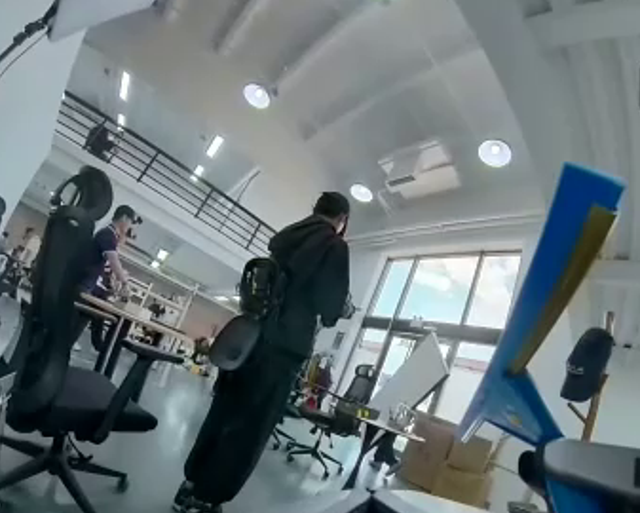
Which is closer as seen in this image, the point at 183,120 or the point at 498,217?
the point at 498,217

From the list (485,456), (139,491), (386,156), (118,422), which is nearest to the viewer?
(118,422)

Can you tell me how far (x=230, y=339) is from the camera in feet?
3.750

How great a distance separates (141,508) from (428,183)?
605.1cm

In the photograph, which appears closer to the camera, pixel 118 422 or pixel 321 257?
pixel 118 422

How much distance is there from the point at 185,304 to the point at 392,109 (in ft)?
17.064

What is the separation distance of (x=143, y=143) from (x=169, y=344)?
380.4 cm

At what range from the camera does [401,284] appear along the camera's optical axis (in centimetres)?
623.1

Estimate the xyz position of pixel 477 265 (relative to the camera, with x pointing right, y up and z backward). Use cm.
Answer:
(303.1, -3.9, -513.7)

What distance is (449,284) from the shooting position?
5407 mm

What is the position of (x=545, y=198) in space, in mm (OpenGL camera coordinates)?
(1376, 454, -1528)

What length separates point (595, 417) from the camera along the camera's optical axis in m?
0.555

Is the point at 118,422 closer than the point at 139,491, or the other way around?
the point at 118,422

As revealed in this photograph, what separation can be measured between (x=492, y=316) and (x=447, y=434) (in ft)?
7.835

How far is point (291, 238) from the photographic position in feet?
4.422

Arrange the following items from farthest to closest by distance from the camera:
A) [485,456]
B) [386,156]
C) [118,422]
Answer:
1. [386,156]
2. [485,456]
3. [118,422]

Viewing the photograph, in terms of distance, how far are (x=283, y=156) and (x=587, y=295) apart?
6.238 metres

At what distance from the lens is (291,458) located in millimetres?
2368

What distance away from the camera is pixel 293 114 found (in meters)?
6.248

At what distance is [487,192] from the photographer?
515.1 centimetres

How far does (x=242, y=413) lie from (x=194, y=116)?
6243 millimetres

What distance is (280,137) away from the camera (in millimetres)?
6526

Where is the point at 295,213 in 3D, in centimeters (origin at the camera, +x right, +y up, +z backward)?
(-58.4, 101.5, -707.6)
